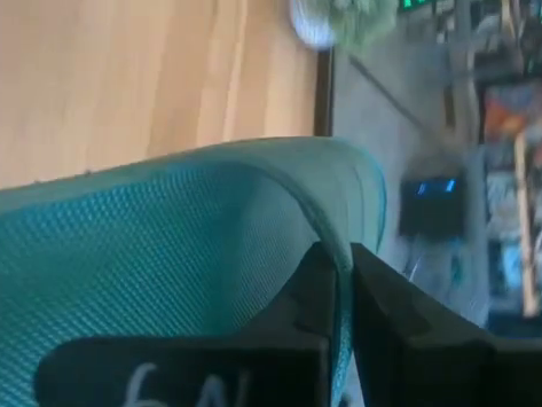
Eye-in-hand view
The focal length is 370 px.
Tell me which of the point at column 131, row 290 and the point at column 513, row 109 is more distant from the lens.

The point at column 513, row 109

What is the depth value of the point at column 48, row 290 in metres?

About 0.11 metres

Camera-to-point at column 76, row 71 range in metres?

About 0.29 metres

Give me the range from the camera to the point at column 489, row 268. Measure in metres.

About 2.88 metres

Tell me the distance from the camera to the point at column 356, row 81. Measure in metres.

About 2.57 metres

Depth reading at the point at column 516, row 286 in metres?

About 2.78 metres

